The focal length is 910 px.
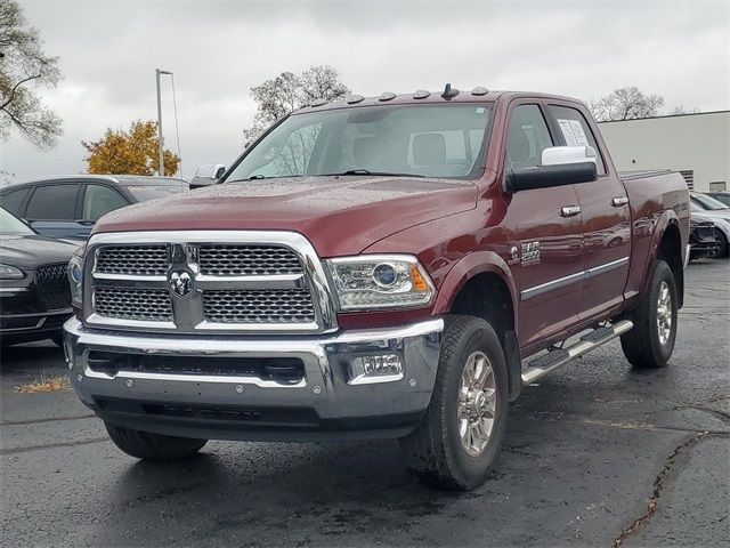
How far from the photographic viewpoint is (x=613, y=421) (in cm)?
552

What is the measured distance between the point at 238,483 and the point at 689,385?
11.8 ft

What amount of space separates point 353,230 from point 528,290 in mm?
1455

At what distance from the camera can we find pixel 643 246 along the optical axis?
663 centimetres

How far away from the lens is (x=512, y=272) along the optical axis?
15.2 feet

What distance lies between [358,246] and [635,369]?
4.14 metres

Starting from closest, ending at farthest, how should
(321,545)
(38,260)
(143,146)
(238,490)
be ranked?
1. (321,545)
2. (238,490)
3. (38,260)
4. (143,146)

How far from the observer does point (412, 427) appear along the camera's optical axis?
3.82 m

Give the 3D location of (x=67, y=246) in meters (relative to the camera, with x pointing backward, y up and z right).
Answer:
(-8.16, 0.25, -2.67)

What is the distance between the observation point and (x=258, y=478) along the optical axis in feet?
14.9

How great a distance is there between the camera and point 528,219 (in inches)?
192

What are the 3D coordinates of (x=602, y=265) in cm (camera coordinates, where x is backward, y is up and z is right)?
(-584, 6, 153)

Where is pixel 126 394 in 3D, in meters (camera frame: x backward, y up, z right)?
(-3.94, -0.52, -1.04)

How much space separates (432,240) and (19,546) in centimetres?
215

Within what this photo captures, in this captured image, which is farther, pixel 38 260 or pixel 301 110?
pixel 38 260

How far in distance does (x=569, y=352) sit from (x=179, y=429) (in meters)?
2.48

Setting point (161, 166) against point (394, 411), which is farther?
point (161, 166)

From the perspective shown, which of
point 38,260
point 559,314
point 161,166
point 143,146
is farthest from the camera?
point 143,146

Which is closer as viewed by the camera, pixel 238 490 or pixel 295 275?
pixel 295 275

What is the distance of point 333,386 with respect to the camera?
3615 mm

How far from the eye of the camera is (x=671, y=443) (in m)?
4.98

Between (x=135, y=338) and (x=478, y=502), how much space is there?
1.69 meters

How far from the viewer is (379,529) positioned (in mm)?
3793
